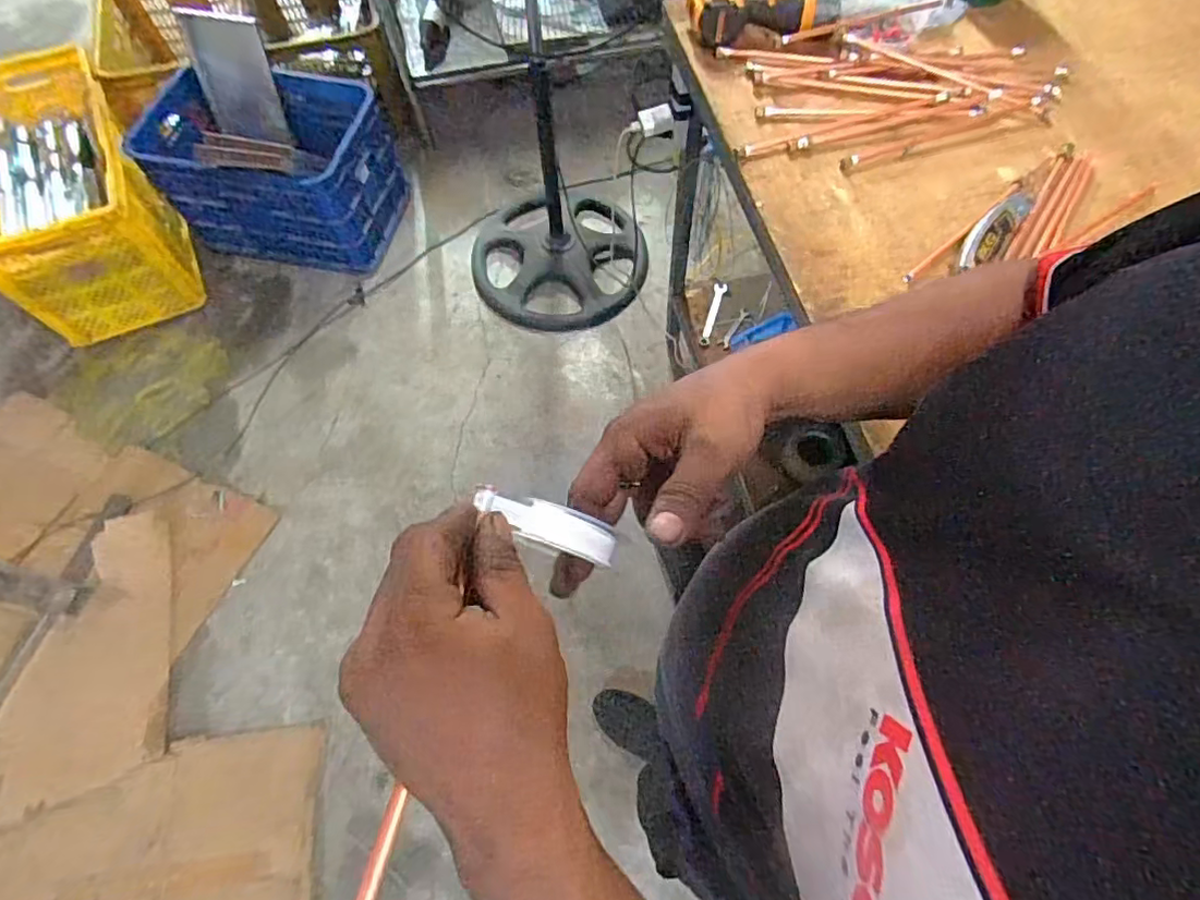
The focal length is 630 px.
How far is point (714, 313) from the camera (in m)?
1.424
